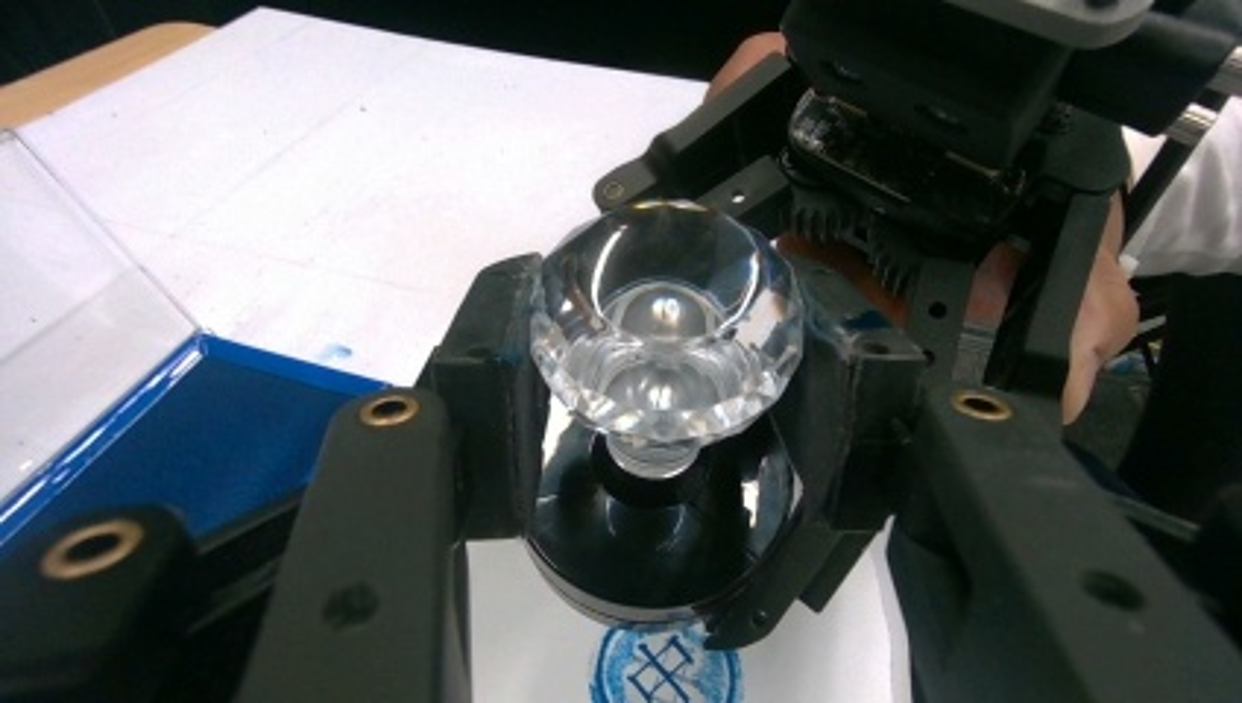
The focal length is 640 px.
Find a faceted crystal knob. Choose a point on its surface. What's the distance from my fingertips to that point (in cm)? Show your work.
Where the fingertips would meet: at (650, 324), depth ≈ 10.8 cm
Faceted crystal knob: at (666, 320), depth ≈ 7.8 cm
Forward = object depth − fingertip depth = 7.8 − 10.8 = -3.0 cm
Right of the fingertips ≈ 0.1 cm
Down from the fingertips ≈ 0.1 cm
Total distance = √(forward² + right² + down²) = √((-3.0)² + 0.1² + 0.1²) = 3.0 cm
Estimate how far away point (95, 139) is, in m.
0.36
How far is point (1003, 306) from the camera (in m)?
0.14
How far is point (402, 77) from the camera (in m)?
0.45
